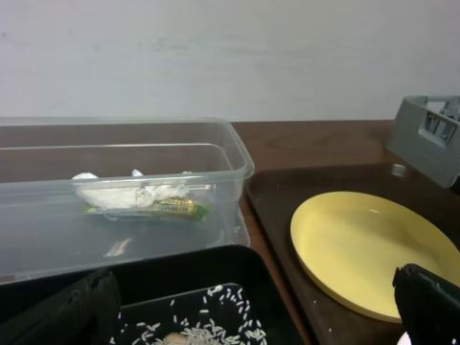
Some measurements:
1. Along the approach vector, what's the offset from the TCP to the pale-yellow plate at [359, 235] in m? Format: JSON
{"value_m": 0.228}
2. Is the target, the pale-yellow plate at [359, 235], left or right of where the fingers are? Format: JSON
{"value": "right"}
